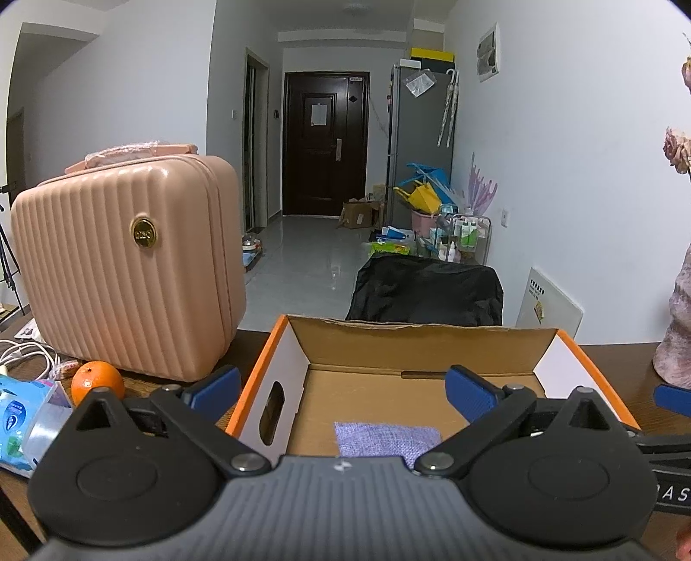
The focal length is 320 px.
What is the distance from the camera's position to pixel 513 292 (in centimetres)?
142.5

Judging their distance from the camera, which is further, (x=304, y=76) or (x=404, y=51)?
(x=304, y=76)

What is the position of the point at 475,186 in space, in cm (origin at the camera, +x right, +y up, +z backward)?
(88.9, 69.2, -198.6)

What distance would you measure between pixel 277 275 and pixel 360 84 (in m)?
3.055

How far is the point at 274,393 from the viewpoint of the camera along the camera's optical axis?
10.60 inches

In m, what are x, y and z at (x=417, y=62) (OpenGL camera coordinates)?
(0.636, 1.943, -2.230)

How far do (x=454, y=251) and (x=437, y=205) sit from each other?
664 mm

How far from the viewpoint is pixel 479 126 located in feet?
6.118

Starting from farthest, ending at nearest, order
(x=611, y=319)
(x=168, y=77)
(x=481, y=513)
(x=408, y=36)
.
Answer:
(x=408, y=36) > (x=168, y=77) > (x=611, y=319) > (x=481, y=513)

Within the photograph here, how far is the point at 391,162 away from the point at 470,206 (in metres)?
0.883

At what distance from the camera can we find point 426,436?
9.74 inches

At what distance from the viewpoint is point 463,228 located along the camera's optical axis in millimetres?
1655

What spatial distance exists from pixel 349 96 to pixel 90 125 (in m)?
3.285

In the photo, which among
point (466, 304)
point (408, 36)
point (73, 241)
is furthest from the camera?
point (408, 36)

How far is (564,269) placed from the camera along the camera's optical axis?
1.001 m

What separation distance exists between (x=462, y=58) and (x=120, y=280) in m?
2.846

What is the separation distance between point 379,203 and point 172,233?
4070mm

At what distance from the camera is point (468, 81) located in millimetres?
1982

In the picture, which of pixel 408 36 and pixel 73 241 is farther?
pixel 408 36

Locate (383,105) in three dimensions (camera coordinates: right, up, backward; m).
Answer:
(0.543, 2.519, -3.925)

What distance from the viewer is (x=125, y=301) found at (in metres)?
0.267

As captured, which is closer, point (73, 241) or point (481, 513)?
point (481, 513)

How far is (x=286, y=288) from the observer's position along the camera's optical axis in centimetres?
241.8
